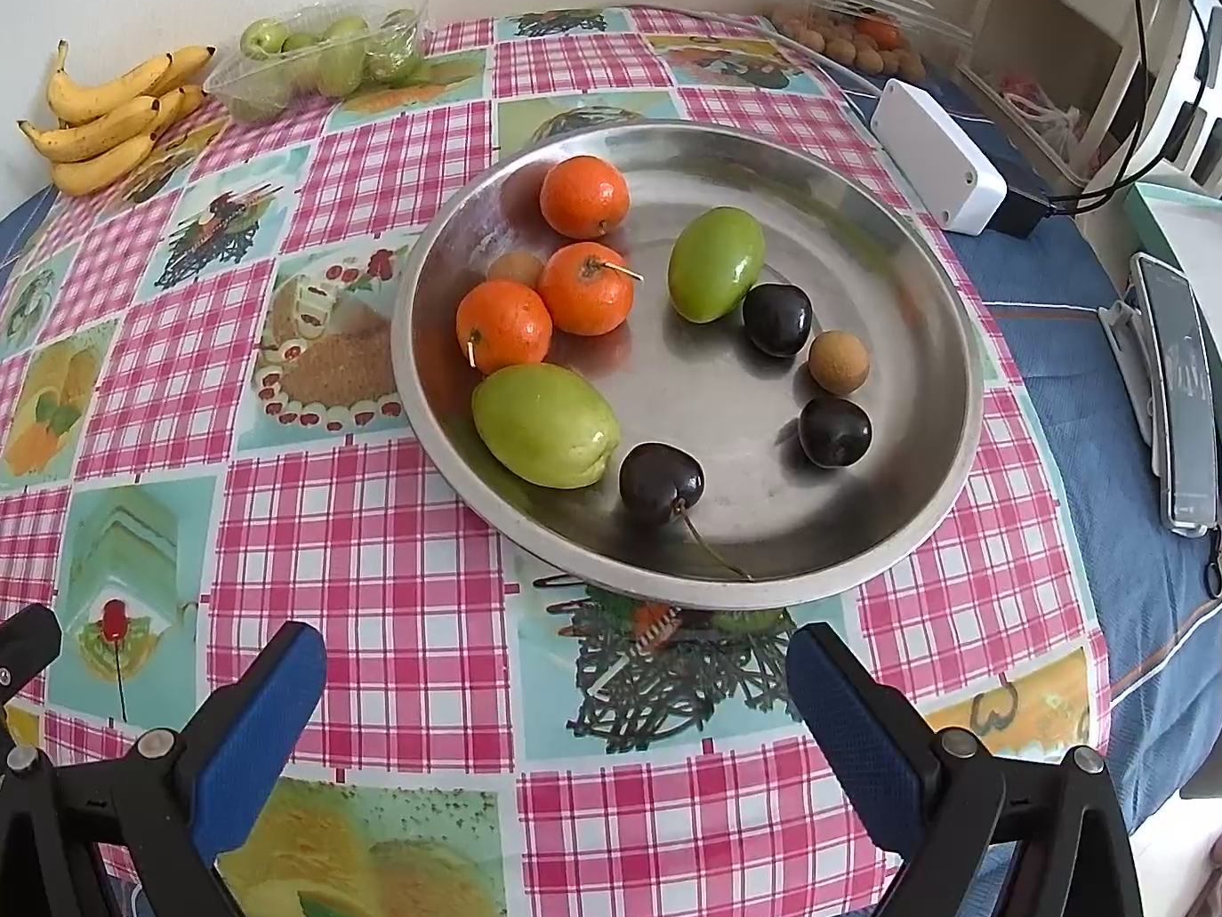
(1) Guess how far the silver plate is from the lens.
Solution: 176mm.
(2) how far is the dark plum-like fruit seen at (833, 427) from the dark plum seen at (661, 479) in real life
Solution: 67mm.
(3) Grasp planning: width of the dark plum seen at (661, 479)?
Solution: 28mm.
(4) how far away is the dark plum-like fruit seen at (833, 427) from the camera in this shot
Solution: 174mm.
